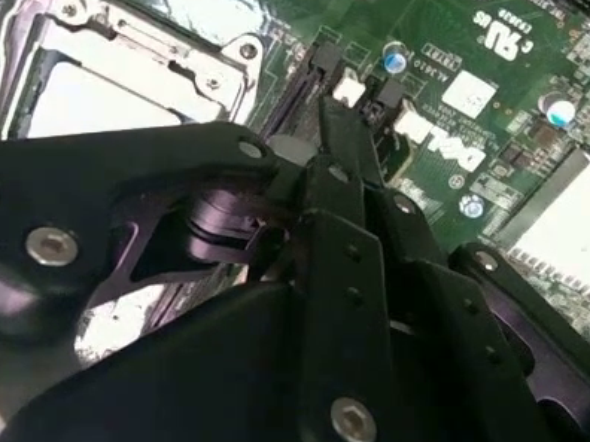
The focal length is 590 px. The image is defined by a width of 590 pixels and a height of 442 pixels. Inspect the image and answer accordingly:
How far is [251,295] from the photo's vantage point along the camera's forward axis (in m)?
0.09

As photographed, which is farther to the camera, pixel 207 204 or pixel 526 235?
pixel 526 235

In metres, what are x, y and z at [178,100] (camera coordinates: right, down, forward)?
(-0.036, -0.037, 0.179)

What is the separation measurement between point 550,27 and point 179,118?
0.12m

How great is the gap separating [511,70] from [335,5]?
0.06 metres

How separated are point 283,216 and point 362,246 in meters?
0.02

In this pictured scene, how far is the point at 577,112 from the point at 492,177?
0.03 m

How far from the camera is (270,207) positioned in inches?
4.65

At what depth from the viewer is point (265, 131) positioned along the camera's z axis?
0.19m

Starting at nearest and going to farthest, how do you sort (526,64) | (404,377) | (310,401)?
1. (310,401)
2. (404,377)
3. (526,64)

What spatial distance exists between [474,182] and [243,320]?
138mm

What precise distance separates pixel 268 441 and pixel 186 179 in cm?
4.9

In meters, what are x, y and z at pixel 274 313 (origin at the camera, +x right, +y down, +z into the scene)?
(-0.003, 0.013, 0.086)

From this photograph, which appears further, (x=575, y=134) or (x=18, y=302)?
(x=575, y=134)

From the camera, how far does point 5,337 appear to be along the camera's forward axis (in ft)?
0.23

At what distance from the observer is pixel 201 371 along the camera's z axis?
0.237ft

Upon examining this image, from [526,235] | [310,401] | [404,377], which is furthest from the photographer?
[526,235]

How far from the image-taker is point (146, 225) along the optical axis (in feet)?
0.34

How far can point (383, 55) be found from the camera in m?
0.17

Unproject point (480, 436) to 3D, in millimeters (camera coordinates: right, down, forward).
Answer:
(23, 26, 75)

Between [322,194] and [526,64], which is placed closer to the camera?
[322,194]

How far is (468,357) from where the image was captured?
0.284ft

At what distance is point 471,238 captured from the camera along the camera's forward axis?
0.21 m
